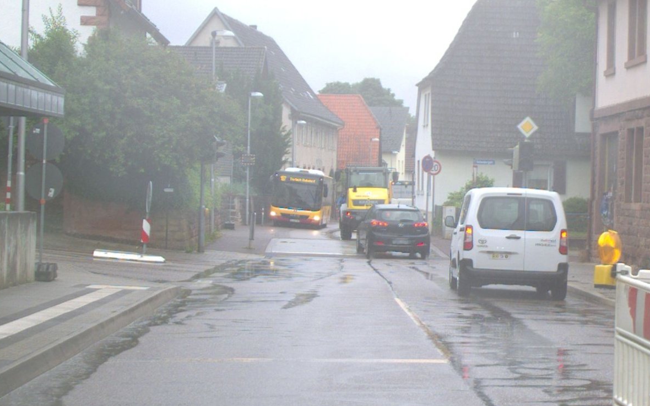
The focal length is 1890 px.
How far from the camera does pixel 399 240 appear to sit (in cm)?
5065

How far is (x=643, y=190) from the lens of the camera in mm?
41952

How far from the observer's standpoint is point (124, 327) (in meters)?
21.5

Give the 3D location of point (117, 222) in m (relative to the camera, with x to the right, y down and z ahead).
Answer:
(-5.23, 0.50, 47.56)

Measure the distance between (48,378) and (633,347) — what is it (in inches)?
258

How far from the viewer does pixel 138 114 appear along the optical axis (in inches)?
1788

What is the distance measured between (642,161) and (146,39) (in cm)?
1264

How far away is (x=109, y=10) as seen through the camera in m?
49.0

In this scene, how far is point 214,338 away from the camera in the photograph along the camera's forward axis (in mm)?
20579

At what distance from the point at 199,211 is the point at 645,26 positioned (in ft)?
41.0

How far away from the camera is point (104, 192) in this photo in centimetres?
4736

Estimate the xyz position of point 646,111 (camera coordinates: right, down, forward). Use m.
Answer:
(7.07, -1.99, 41.39)

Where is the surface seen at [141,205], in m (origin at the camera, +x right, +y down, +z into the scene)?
(-4.60, 0.05, 47.50)

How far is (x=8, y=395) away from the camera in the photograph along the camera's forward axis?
14.2 meters

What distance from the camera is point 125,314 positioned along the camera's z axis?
21962mm
